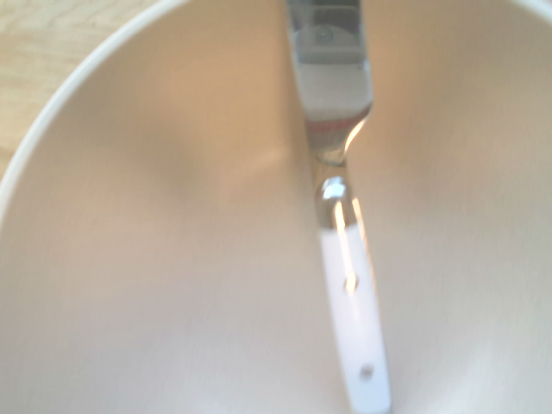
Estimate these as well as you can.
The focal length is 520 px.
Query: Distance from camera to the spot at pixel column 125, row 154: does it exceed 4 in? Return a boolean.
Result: true
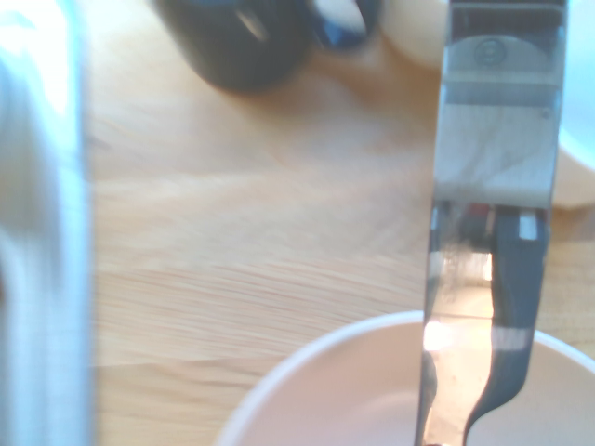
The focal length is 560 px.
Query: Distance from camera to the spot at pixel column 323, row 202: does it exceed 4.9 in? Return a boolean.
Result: true
